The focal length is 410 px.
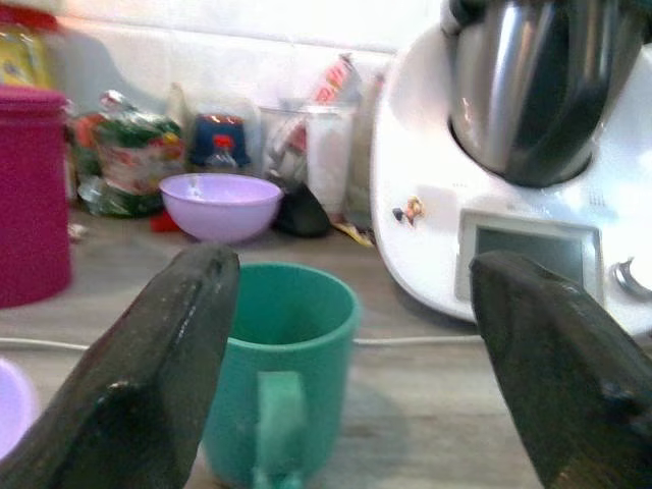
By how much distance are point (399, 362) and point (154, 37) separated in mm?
600

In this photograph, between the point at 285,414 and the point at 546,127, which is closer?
the point at 285,414

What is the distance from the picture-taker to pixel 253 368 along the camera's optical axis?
0.556 feet

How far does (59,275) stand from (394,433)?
0.304 metres

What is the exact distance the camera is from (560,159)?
0.360m

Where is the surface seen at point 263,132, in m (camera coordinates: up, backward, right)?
(0.155, -0.604, -0.091)

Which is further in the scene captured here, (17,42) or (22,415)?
(17,42)

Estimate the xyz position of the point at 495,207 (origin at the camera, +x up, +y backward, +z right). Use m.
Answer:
(0.030, -0.384, 0.157)

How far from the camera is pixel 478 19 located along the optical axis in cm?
39.7

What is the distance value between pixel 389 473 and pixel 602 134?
1.273 ft

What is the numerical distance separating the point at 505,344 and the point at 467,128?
0.373 meters

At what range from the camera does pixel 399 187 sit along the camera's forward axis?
39.6 cm

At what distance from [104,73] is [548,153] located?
0.638 m

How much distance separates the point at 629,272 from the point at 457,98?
22.7 centimetres

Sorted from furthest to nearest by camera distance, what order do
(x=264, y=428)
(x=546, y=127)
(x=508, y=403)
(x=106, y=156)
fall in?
(x=106, y=156)
(x=546, y=127)
(x=264, y=428)
(x=508, y=403)

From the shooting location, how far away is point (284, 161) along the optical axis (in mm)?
596

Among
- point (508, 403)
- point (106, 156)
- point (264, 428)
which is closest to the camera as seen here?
point (508, 403)

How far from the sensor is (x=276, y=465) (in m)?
0.156

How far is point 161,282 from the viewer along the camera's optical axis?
0.076 metres

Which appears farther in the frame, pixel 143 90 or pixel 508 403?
pixel 143 90

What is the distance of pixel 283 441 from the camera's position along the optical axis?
15.5cm

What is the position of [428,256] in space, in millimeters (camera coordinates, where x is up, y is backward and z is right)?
(-15, -369, 91)

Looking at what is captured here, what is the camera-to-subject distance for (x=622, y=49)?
0.373 meters
